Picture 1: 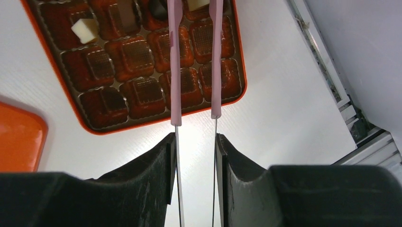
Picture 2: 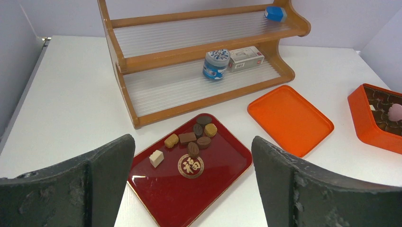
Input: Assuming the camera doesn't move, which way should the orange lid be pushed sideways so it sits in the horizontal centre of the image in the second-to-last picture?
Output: right
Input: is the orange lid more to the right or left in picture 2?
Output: right
